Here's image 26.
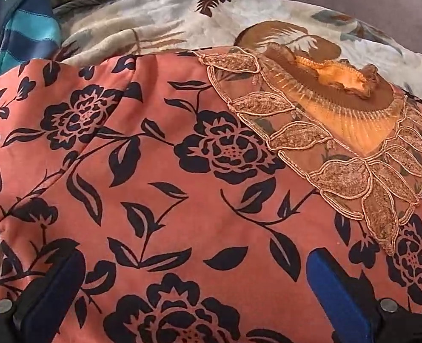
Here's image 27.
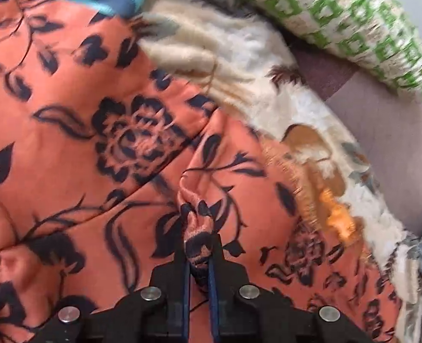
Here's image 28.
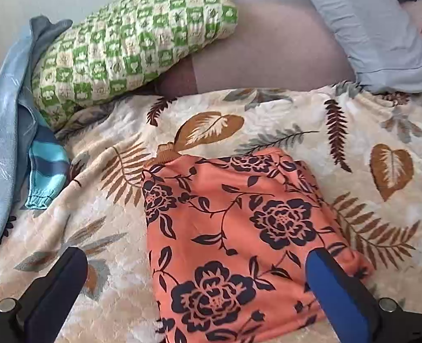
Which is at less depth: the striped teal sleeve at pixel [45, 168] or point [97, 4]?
The striped teal sleeve at pixel [45, 168]
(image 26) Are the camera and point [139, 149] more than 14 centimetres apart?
Yes
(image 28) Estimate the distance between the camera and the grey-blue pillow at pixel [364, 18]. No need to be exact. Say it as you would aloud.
Fifty-two centimetres
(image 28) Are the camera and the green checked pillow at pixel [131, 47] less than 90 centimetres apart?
Yes
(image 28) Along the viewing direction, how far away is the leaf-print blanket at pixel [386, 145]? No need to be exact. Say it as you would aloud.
Forty-seven centimetres
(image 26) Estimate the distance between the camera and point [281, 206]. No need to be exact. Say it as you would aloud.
Sixteen centimetres
